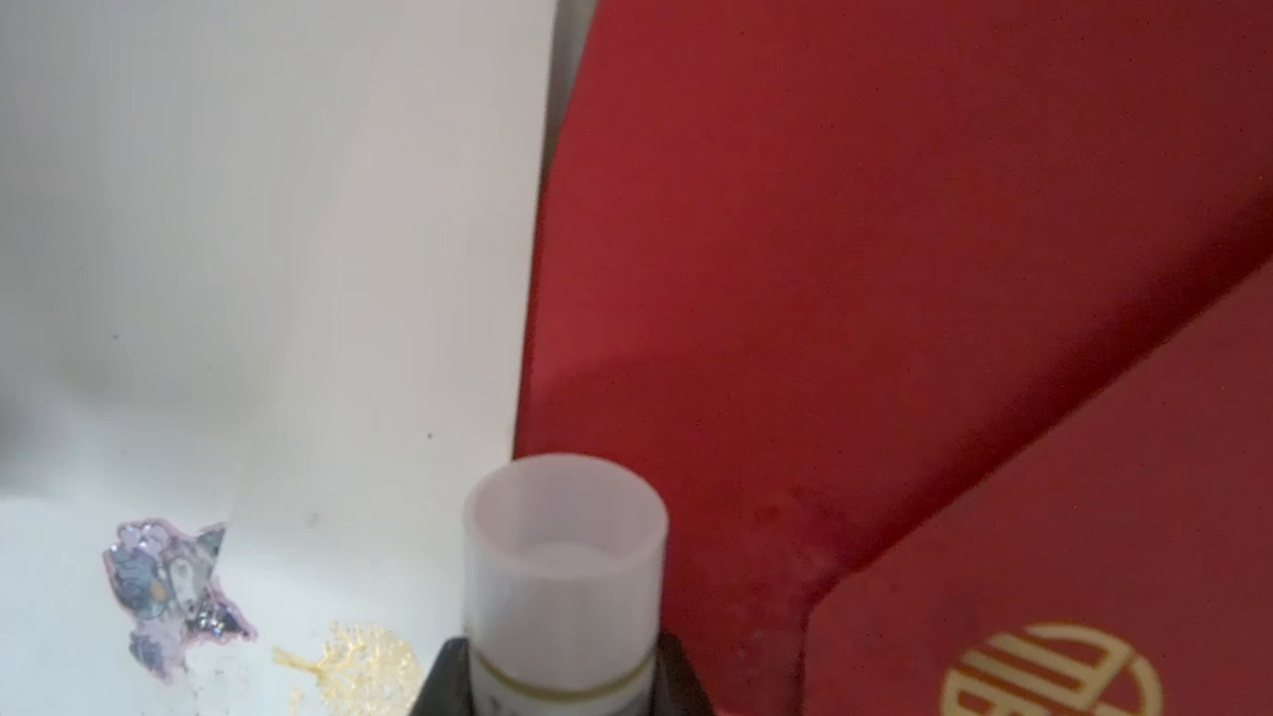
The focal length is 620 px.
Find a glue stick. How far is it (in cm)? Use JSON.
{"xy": [549, 628], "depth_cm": 7.0}
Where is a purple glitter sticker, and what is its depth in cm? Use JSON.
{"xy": [156, 563], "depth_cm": 11.6}
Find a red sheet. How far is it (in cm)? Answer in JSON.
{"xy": [1028, 10], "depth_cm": 6.6}
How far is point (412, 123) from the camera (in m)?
0.083
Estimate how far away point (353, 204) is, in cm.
8.8
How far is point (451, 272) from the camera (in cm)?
8.7
